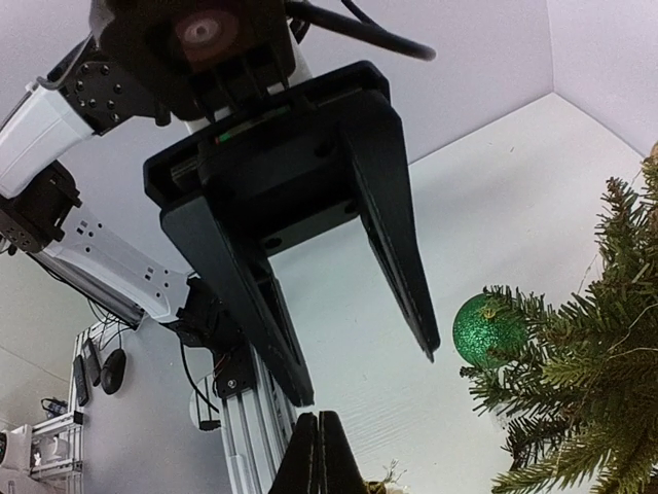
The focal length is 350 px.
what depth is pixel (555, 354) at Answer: 134 millimetres
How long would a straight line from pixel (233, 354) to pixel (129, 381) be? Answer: 296 millimetres
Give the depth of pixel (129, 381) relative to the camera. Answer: 630 millimetres
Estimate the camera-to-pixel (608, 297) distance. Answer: 123 millimetres
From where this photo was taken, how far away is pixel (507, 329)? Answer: 276 millimetres
